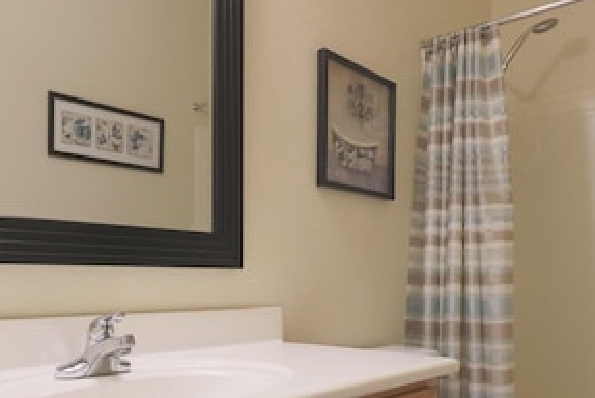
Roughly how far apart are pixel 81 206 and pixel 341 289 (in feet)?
2.99

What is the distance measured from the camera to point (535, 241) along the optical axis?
8.46 feet

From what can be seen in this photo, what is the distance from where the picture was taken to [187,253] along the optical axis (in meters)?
1.28

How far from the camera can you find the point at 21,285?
3.33 ft

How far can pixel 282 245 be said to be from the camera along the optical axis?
1.57 metres

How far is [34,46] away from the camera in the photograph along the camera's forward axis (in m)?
1.12

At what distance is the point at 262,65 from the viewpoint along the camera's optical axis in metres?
1.58

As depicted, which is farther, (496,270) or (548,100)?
(548,100)

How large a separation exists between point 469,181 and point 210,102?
104 cm

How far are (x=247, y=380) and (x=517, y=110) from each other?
219 centimetres

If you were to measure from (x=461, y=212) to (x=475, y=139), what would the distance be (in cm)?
26

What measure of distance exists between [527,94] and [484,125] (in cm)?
85

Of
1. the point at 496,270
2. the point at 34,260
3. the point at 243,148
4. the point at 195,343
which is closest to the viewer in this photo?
the point at 34,260

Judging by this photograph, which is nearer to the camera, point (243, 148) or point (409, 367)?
point (409, 367)

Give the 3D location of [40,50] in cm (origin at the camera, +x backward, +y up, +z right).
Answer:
(-113, 29, -52)

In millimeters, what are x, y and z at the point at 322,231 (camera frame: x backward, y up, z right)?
(-1715, -114, 77)

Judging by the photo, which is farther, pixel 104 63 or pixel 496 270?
pixel 496 270

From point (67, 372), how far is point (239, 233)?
587 mm

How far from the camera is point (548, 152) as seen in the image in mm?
2608

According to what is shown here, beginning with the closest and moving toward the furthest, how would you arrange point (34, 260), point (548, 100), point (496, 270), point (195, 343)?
point (34, 260), point (195, 343), point (496, 270), point (548, 100)

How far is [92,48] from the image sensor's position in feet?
4.00

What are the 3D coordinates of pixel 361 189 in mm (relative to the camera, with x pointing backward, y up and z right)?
(-1862, 17, 216)

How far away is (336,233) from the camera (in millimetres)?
1771
